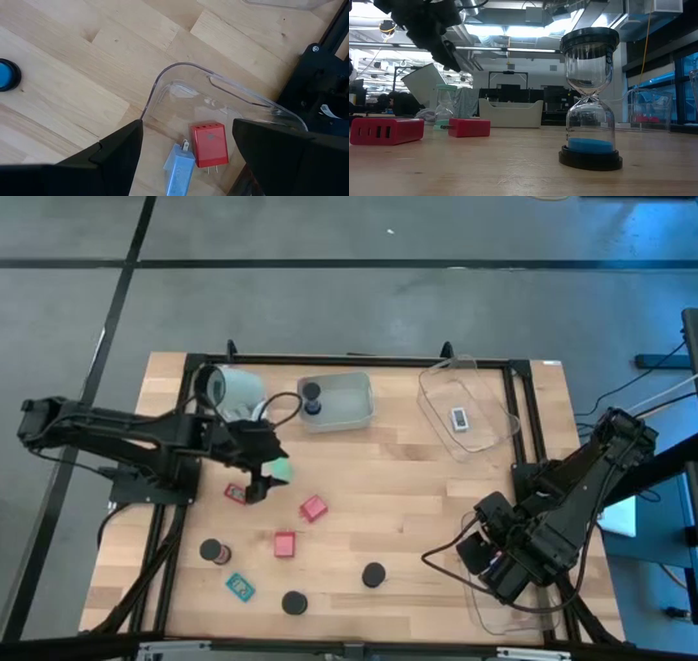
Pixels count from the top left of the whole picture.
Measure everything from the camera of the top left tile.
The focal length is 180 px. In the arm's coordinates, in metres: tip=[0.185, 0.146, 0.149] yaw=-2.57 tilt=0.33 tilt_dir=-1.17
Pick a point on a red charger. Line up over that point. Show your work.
Red charger: at (208, 143)
Spot straight below the gripper: (174, 105)
Offset right in the image ~ 0.048 m
Offset up in the image ~ -0.053 m
Image right, in the arm's axes = (cos(yaw), sin(yaw)) = (cos(-2.57), sin(-2.57)) = (-0.841, -0.541)
Image up, in the arm's axes = (-sin(yaw), cos(yaw)) = (0.541, -0.841)
Move = offset right * image right + offset up * image up = 0.048 * (-0.841, -0.541) + (-0.053) * (0.541, -0.841) = (-0.069, 0.019) m
New position = tip + move = (0.185, 0.146) + (-0.069, 0.019) = (0.116, 0.165) m
Length of the move = sqrt((-0.069)**2 + 0.019**2) = 0.072 m
Lined up to begin with (within 0.02 m)? 0.072 >= 0.02, so no
